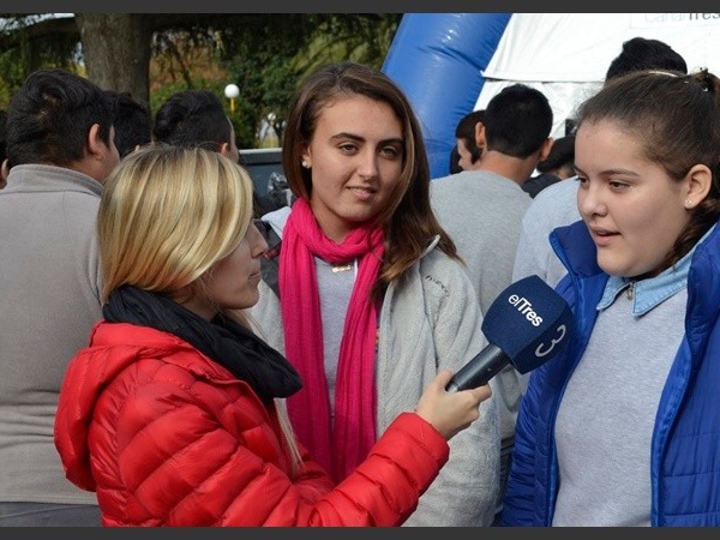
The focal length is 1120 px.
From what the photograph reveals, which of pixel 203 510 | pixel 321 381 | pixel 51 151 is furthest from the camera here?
pixel 51 151

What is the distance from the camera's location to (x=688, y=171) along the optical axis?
2.15 meters

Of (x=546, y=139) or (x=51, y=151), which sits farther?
(x=546, y=139)

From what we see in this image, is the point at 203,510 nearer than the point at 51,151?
Yes

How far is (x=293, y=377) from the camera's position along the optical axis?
2283 millimetres

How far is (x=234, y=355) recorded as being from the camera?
216cm

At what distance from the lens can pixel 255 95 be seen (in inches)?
976

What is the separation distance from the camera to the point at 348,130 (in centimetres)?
278

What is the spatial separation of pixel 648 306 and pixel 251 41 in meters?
14.6

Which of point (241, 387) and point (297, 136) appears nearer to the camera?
point (241, 387)

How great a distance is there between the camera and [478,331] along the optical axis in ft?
8.96

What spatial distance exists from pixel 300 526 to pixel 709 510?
743mm

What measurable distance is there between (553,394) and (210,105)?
2770 millimetres

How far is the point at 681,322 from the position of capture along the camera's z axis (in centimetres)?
214

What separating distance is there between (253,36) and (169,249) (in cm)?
1448

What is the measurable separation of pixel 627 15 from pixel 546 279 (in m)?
5.67

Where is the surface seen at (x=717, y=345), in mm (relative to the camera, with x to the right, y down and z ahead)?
(655, 138, 2027)

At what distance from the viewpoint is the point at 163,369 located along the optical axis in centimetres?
202

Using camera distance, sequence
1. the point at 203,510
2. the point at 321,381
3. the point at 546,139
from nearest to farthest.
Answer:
the point at 203,510, the point at 321,381, the point at 546,139

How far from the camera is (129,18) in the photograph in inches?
552

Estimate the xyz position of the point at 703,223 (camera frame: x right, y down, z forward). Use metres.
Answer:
(0.68, -0.09, 2.18)

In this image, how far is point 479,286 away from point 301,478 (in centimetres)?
176

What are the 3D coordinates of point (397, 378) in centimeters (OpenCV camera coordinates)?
(9, 26, 266)
